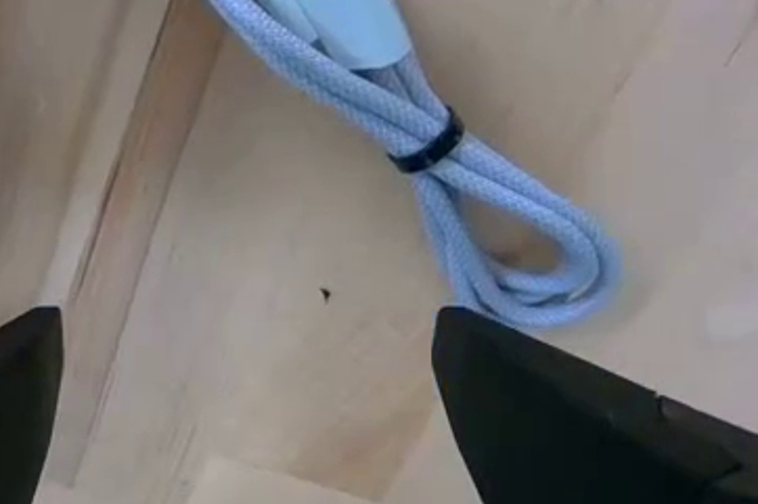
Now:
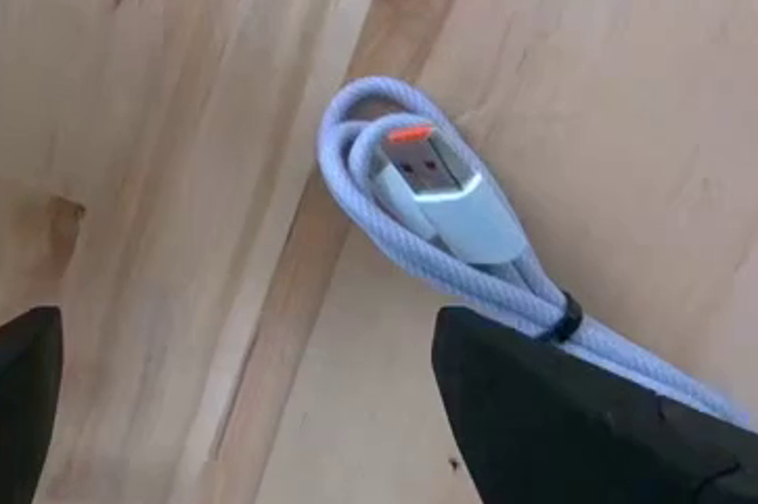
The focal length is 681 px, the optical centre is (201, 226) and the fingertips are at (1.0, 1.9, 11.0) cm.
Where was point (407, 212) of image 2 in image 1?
[286, 10]
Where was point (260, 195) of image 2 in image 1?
out of view
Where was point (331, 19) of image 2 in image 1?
out of view
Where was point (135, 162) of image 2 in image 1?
out of view
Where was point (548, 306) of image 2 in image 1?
[430, 120]
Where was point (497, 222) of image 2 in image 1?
[380, 18]
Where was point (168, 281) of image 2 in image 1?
[20, 98]
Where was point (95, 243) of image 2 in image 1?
out of view
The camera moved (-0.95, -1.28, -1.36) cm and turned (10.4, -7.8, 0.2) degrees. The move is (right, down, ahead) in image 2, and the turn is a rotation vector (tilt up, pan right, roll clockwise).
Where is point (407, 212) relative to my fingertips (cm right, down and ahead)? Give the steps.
In image 1: (286, 10)
Lens distortion: small
With the camera's turn undone = (286, 10) rotated by (-10.4, 7.8, -0.2) degrees = (377, 136)
Parallax in y = 136 − 212 = -76 px
Pixels from centre = 136 − 226 = -90 px
Depth = (focal length × move down − pixels from centre × move ahead) / parallax = (681 × (-1.28) − (-90) × (-1.36)) / (-76) = (-871.68 − 122.4) / (-76) = -994.08 / (-76) = 13.1 cm
Right of the camera = (x − centre x) × depth / focal length = (407 − 201) × 13.1 / 681 = 4.0 cm
Down from the camera = (y − centre y) × depth / focal length = (212 − 226) × 13.1 / 681 = -0.3 cm
From the fingertips = (right, down, depth) − fingertips = (4.0, -0.3, 13.1) − (1.0, 1.9, 11.0) = (3.0, -2.2, 2.1) cm
If I closed now, would that point be between the fingertips? no
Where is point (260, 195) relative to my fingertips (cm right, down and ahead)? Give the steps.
In image 1: out of view, so can't triangulate
Depth by eye ≈ 14.6 cm
Right of the camera = (x − centre x) × depth / focal length = (260 − 201) × 14.6 / 681 = 1.3 cm
Down from the camera = (y − centre y) × depth / focal length = (195 − 226) × 14.6 / 681 = -0.7 cm
From the fingertips = (right, down, depth) − fingertips = (1.3, -0.7, 14.6) − (1.0, 1.9, 11.0) = (0.3, -2.6, 3.6) cm
If I closed now, would that point be between the fingertips? no
